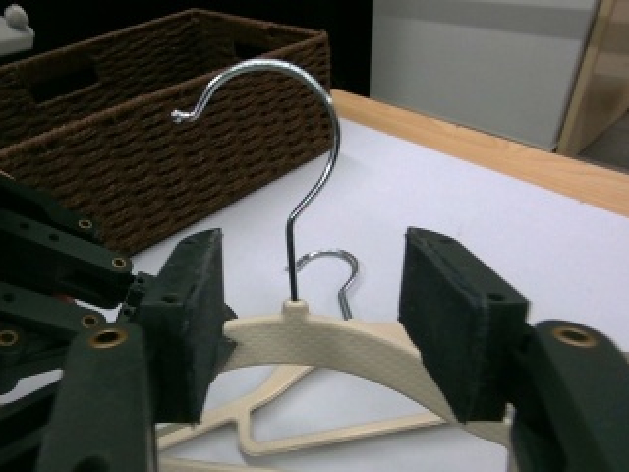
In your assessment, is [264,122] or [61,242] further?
[264,122]

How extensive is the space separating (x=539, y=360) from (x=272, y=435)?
0.646 ft

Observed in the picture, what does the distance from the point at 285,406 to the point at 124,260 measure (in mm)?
139

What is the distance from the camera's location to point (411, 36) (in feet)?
4.913

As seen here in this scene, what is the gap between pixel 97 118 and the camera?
11.31 inches

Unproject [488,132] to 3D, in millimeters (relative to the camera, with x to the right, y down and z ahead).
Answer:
(586, -350, 1499)

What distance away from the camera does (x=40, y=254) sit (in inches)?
5.42

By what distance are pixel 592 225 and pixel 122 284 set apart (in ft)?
1.114

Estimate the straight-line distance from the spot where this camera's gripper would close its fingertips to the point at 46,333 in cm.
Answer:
8.0

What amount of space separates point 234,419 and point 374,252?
0.165 m

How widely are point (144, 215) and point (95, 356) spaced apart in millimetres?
307

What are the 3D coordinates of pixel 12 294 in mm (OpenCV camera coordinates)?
(-88, 17, 117)

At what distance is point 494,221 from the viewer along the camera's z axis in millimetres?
355

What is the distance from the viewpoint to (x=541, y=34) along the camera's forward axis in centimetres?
124.7

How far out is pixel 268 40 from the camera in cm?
45.7

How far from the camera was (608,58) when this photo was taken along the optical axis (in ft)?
3.931

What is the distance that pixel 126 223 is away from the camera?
0.336 m

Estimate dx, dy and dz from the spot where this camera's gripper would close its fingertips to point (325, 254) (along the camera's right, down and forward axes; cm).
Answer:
(0.9, 0.8, 22.9)

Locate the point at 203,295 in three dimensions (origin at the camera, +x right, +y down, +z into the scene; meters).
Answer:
(-0.021, 0.011, 0.079)

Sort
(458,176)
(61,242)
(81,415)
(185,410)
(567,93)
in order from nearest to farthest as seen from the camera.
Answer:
(81,415)
(185,410)
(61,242)
(458,176)
(567,93)

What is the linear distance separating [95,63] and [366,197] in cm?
36.9

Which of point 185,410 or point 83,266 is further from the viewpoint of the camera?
point 83,266

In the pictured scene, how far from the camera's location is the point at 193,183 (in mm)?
364

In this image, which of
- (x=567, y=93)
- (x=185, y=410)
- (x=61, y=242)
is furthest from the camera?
(x=567, y=93)

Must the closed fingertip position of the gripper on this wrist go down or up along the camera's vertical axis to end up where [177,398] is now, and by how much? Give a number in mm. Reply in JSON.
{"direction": "down", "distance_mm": 21}

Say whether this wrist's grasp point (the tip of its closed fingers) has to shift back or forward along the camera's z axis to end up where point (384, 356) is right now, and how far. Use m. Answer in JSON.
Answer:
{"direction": "forward", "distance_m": 0.036}

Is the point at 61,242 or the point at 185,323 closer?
the point at 185,323
